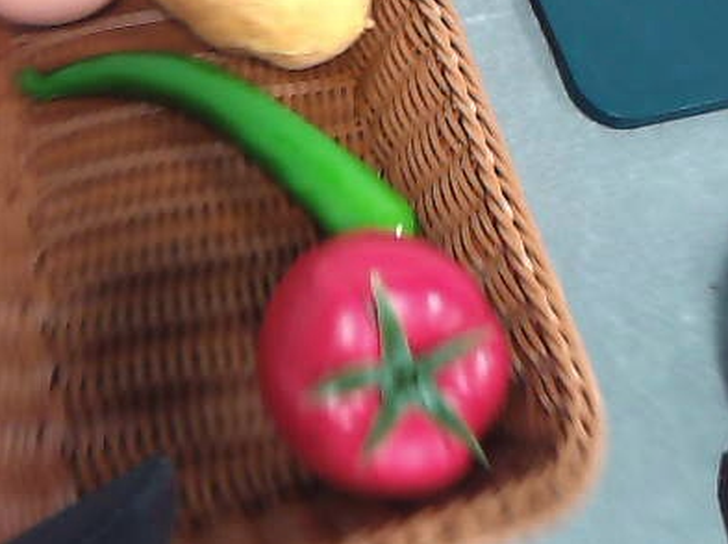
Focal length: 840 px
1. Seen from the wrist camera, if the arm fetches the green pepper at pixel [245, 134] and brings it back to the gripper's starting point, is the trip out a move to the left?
yes
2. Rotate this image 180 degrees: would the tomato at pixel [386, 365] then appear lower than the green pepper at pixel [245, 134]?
no
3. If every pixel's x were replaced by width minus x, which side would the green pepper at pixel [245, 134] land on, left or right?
right
